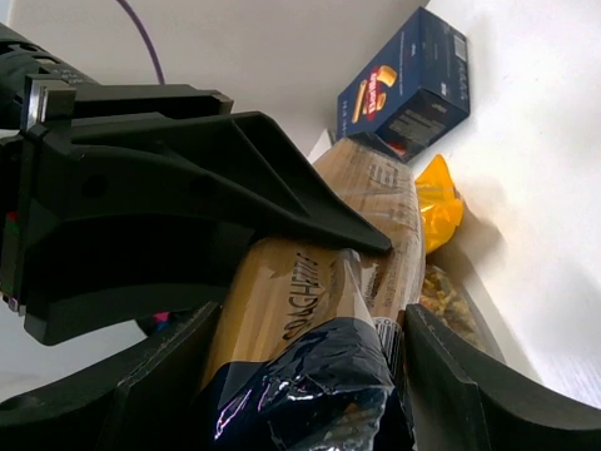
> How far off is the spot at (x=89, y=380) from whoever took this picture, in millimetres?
Around 87 millimetres.
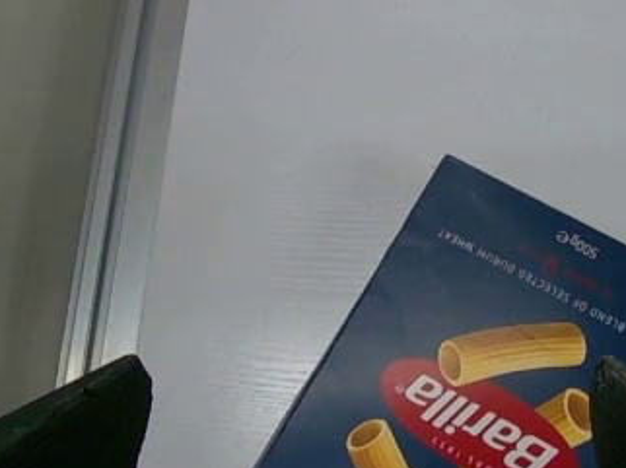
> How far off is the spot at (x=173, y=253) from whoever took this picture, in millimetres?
Around 417 millimetres.
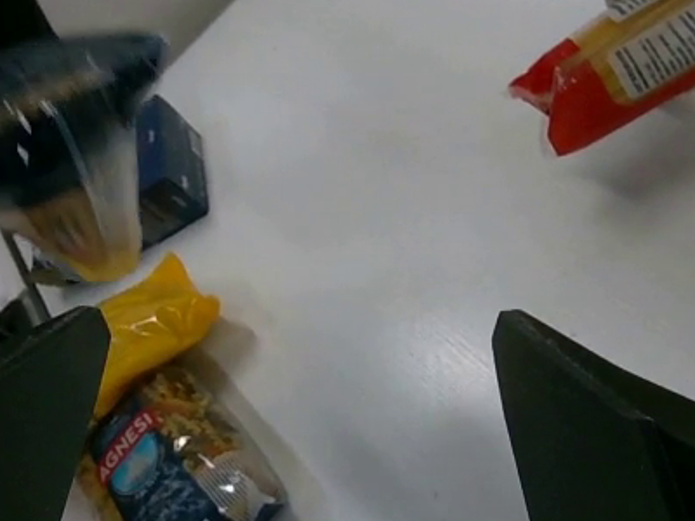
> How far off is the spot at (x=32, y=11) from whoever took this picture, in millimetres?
Around 263 millimetres.
